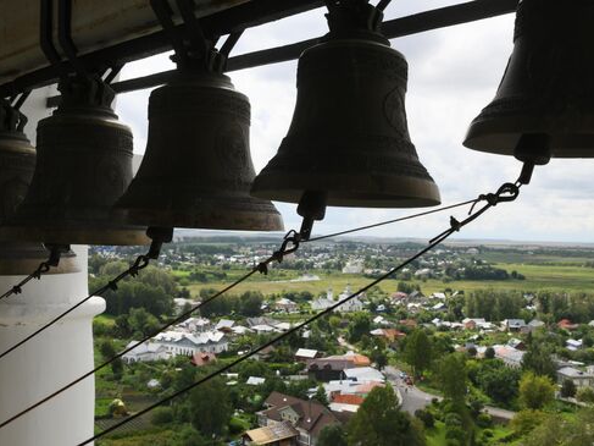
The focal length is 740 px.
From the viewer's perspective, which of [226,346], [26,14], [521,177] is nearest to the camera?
[521,177]

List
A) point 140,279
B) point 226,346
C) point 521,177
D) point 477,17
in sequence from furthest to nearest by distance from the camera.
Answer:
point 140,279 → point 226,346 → point 477,17 → point 521,177

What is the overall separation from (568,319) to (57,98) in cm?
229

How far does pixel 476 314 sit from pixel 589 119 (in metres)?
1.67

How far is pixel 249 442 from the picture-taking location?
285 cm

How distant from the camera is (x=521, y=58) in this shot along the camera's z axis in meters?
1.26

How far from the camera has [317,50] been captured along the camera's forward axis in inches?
57.8

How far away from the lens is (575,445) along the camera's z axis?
7.00 ft

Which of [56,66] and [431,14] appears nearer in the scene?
[431,14]

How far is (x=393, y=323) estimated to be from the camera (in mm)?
2960

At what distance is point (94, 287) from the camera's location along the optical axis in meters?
3.73

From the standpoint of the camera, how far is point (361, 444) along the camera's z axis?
8.81 feet

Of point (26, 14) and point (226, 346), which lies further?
point (226, 346)

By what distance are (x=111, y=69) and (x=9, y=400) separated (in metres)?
1.79

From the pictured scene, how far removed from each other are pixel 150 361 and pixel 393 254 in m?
1.44

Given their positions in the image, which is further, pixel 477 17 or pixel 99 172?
pixel 99 172

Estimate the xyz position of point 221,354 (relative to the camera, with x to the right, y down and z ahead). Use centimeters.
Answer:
(-32, 55, 309)

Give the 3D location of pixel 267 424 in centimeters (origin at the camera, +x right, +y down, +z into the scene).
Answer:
(-12, 82, 299)

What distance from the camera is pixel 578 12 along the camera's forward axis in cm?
122

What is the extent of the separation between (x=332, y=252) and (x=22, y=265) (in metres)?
1.25

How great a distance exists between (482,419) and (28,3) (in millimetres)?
2136

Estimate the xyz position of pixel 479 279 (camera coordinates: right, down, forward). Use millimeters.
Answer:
(684, 210, 2761)

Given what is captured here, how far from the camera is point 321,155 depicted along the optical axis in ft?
4.53
